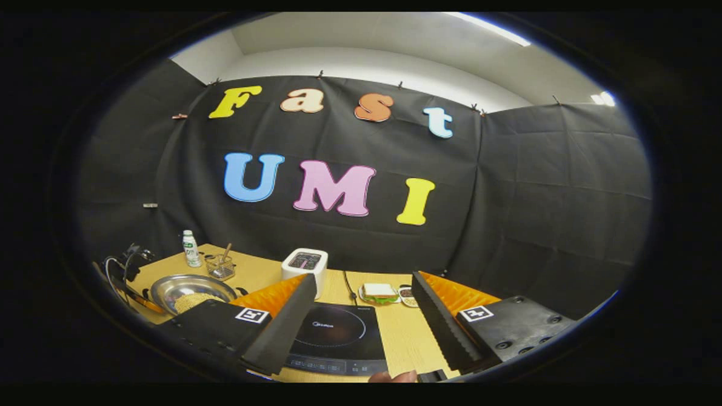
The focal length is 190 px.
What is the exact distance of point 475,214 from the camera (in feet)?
2.746

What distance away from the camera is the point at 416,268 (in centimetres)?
89.1

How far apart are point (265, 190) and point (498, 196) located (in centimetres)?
115.8

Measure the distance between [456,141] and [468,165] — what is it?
16.5 centimetres

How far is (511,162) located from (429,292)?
0.966 m

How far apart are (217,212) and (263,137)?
0.513 metres

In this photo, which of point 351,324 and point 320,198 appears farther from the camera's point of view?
point 320,198

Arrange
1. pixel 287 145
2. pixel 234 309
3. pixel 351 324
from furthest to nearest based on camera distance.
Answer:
pixel 287 145
pixel 351 324
pixel 234 309

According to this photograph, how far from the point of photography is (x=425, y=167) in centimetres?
83.5

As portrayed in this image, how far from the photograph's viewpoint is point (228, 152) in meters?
0.740

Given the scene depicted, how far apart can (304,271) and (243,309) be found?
1.470 ft

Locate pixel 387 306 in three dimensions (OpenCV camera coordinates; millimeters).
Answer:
(83, 373, 493)

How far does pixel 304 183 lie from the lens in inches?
31.13

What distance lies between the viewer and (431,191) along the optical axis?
852 mm

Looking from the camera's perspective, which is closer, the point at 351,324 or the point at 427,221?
the point at 351,324

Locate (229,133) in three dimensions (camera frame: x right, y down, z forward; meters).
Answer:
(-0.718, -0.445, 0.712)

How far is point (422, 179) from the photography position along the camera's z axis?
0.839 metres

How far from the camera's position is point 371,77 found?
2.553 feet

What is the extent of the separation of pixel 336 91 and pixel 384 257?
39.00 inches

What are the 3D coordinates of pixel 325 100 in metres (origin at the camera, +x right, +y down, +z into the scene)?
(-0.177, -0.579, 0.755)

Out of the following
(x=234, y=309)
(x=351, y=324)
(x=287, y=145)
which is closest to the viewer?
(x=234, y=309)

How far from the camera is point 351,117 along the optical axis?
77.6cm
